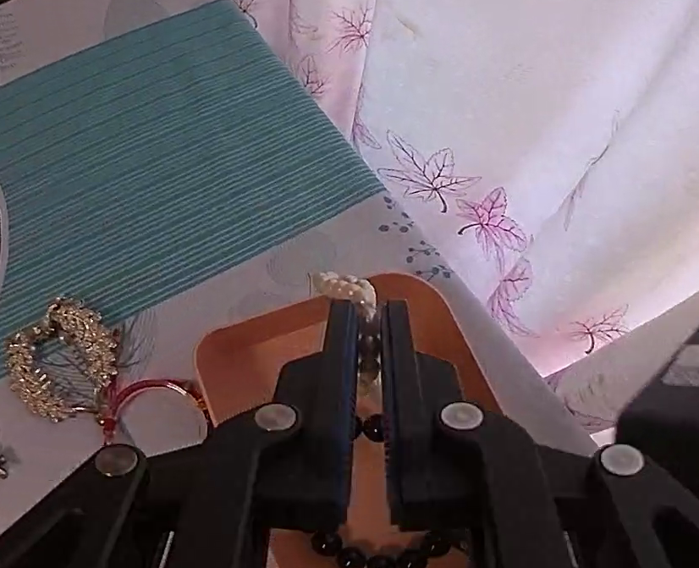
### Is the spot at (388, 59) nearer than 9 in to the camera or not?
No

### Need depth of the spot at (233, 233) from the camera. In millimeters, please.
It's 320 mm away.

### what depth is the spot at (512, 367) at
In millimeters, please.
Approximately 308 mm.

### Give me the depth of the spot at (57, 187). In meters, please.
The camera is 0.313 m from the spot at (57, 187).

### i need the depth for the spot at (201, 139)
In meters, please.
The spot at (201, 139) sits about 0.343 m away.

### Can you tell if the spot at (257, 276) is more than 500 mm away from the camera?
No

